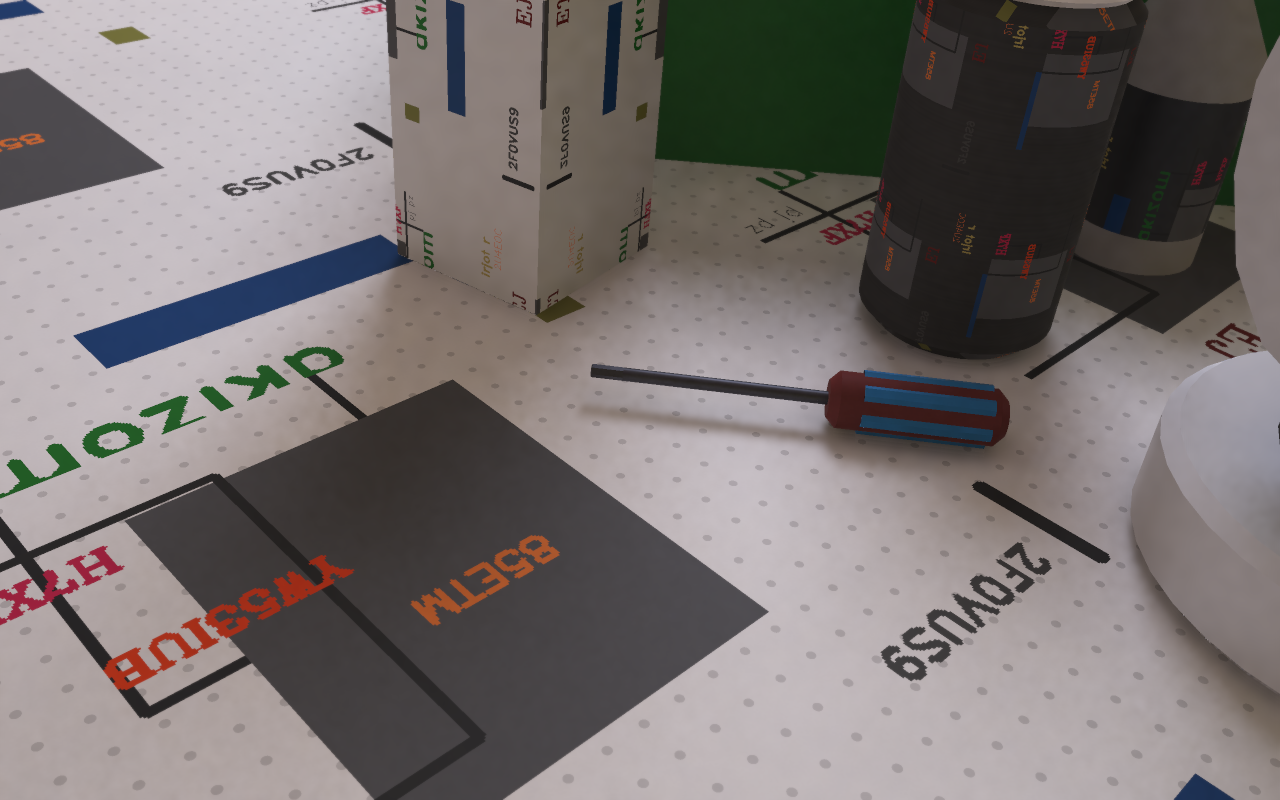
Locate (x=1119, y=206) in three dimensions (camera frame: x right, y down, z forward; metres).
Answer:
(0.183, -0.074, 0.468)

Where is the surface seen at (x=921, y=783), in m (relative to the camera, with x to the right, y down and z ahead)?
(0.063, 0.085, 0.272)

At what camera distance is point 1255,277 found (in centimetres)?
30.6

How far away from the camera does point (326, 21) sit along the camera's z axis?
2.130 feet

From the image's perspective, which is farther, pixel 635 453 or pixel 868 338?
pixel 868 338

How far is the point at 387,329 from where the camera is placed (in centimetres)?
40.8

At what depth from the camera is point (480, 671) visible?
0.950 ft

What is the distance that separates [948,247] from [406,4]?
0.624ft

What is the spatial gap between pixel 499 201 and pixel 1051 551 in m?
0.20

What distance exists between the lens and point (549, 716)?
280 millimetres

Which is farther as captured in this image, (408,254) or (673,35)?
(673,35)

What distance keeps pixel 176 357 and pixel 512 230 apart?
115mm

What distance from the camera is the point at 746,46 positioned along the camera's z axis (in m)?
0.51

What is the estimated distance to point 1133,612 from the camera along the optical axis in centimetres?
32.2

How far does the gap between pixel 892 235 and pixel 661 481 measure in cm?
12.3

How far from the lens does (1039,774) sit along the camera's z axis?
27.7 cm

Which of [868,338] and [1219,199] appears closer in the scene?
[868,338]
